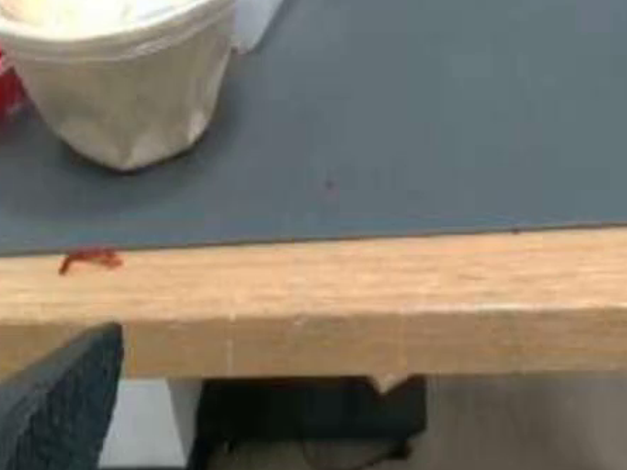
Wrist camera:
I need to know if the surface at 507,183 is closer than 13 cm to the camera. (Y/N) N.
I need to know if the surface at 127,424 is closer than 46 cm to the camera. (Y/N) N.
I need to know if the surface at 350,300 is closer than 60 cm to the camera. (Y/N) Y.
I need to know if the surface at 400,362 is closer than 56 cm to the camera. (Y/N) Y.
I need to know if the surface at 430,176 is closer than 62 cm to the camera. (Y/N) Y.
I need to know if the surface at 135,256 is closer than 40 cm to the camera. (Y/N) Y.
